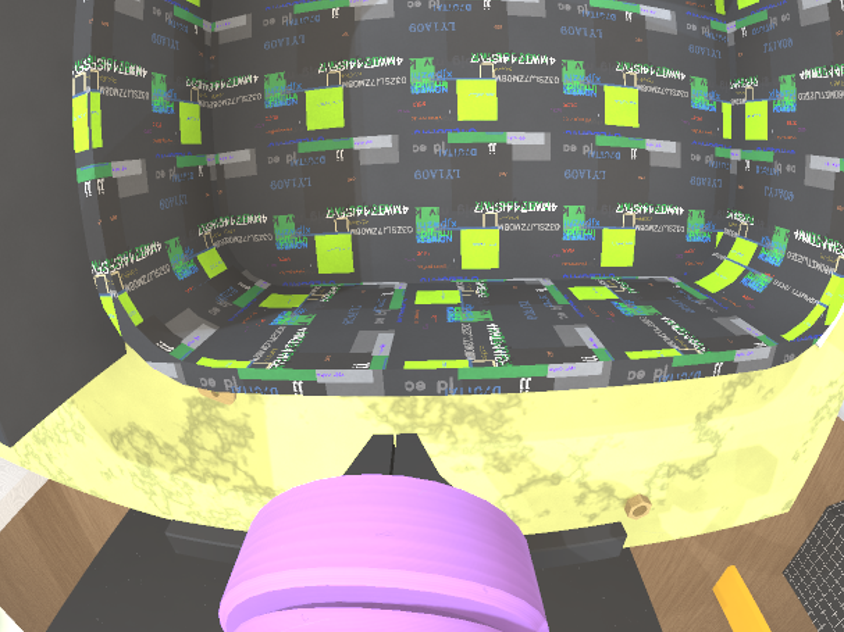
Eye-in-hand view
Input: The box seen at <3, 195>, left or right of the fingertips, and how much? Give it in centimetres. Use signs: + is left.
Output: 13.3
Input: Quick check: fingertips to the nut, along the approach axis, how far? Give it in centimetres.
Output: 4.1
Input: Is the bin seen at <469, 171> found on the right side of the jaws from the camera's view?
Output: Yes.
Input: Want to know: the surface at <424, 279> or the surface at <591, 57>, nearer the gripper tips?
Output: surface at <424, 279>
Input: Distance of the surface at <57, 211> from the gripper fingertips? Give it in centimetres.
Output: 15.7
